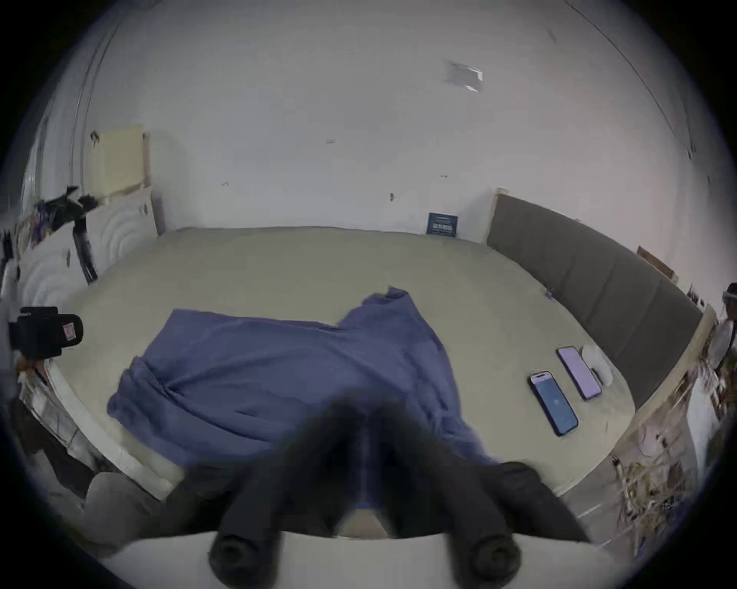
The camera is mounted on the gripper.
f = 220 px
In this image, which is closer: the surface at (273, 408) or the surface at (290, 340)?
surface at (273, 408)
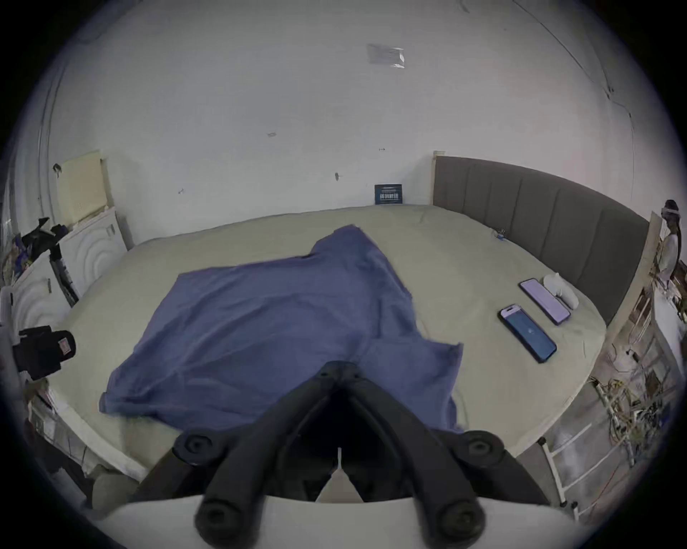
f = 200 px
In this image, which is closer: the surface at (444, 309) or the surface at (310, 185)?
surface at (444, 309)
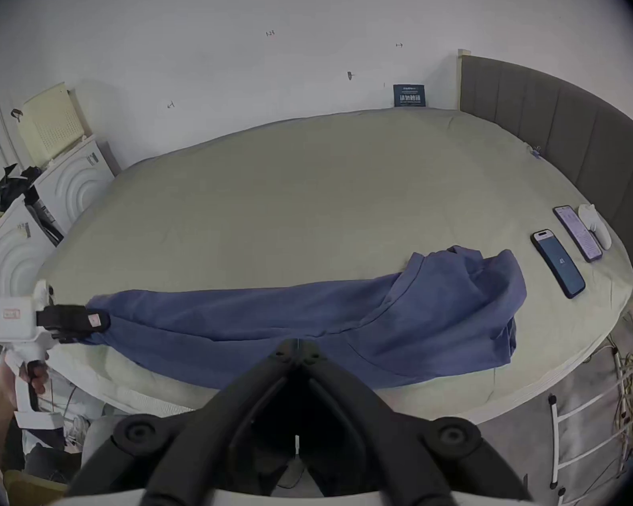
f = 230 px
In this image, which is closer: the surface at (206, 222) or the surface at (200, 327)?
surface at (200, 327)
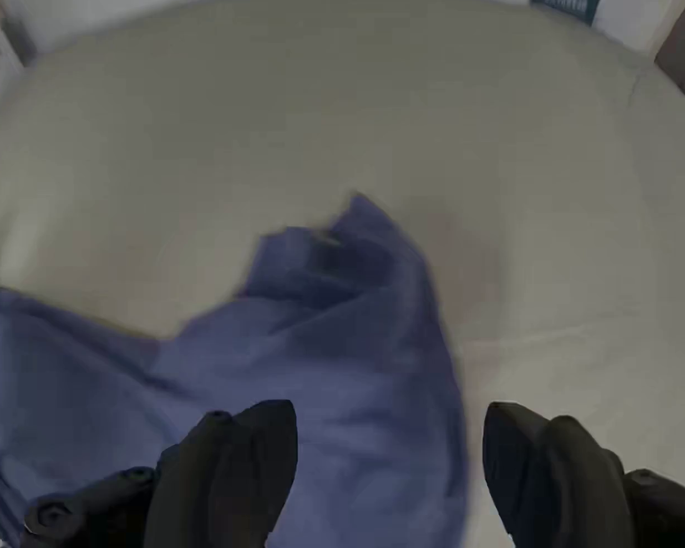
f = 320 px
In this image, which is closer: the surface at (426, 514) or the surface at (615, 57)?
surface at (426, 514)
